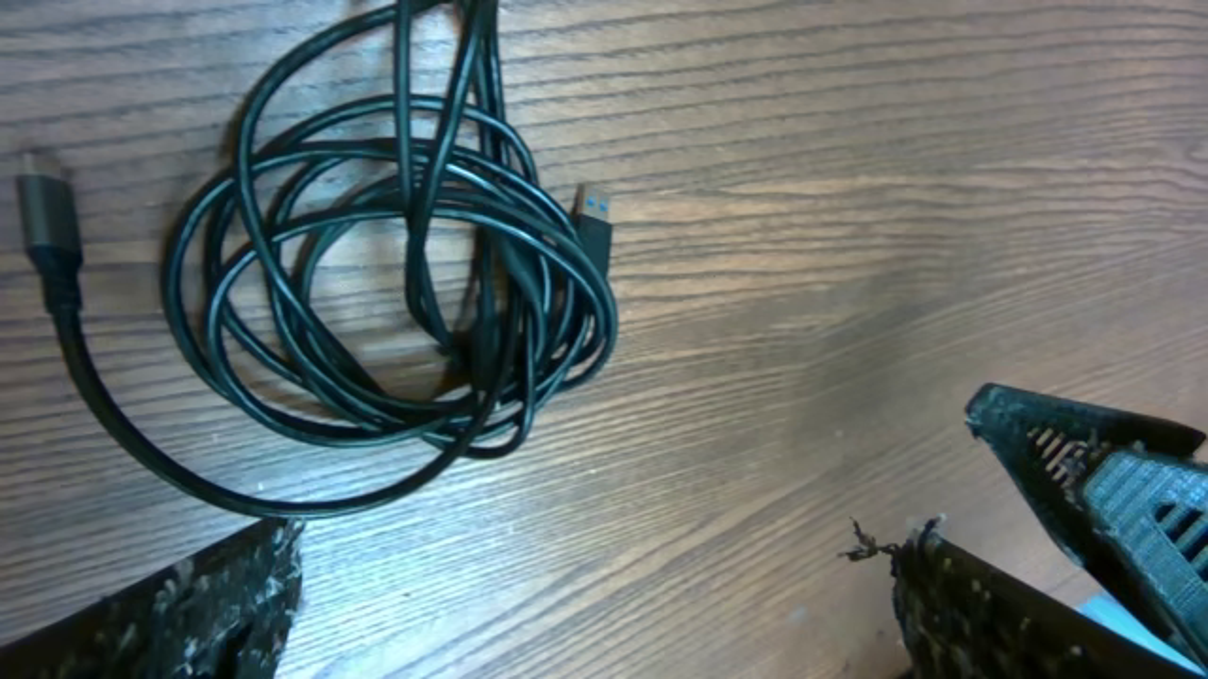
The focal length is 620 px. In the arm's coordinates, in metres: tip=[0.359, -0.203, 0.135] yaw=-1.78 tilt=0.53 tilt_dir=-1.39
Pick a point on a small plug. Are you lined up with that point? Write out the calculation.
Small plug: pixel (44, 189)
Going straight down, the gripper lands at: (408, 341)
Gap right in the picture: about -0.089 m
Gap up in the picture: about 0.054 m
Picture right, in the arm's axes = (cos(yaw), sin(yaw)) = (cos(-1.78), sin(-1.78)) = (-0.208, -0.978)
Picture up, in the arm's axes = (-sin(yaw), cos(yaw)) = (0.978, -0.208)
Move = gap right * picture right + gap up * picture up = -0.089 * (-0.208, -0.978) + 0.054 * (0.978, -0.208) = (0.071, 0.076) m
New position = tip + move = (0.359, -0.203) + (0.071, 0.076) = (0.430, -0.127) m
Length of the move = sqrt(0.071^2 + 0.076^2) = 0.104 m
Lined up (within 0.02 m)? 0.104 >= 0.02, so no
